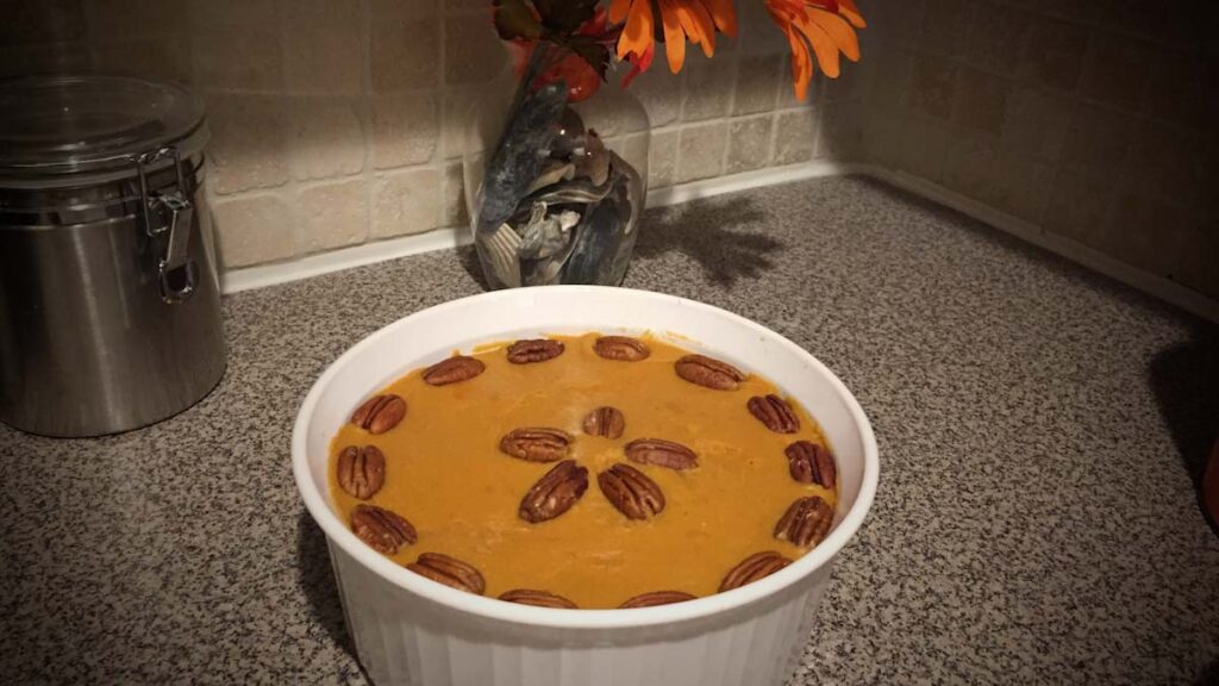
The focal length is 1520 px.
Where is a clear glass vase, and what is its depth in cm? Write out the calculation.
Location: (555, 182)
Opposite edges: (555, 85), (555, 282)
Size in pixels = 282 − 85 = 197 px
Actual size ≈ 12.0 cm
Distance = focal length × actual size ÷ size in pixels = 1520 × 12.0 ÷ 197 = 92.6 cm
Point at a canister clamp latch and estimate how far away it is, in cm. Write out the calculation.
Location: (169, 225)
Opposite edges: (157, 149), (181, 300)
Size in pixels = √((181 − 157)² + (300 − 149)²) = 153 px
Actual size ≈ 8.2 cm
Distance = focal length × actual size ÷ size in pixels = 1520 × 8.2 ÷ 153 = 81.5 cm
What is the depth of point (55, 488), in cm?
81.3
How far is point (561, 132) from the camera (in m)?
0.90
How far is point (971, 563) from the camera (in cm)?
80.6
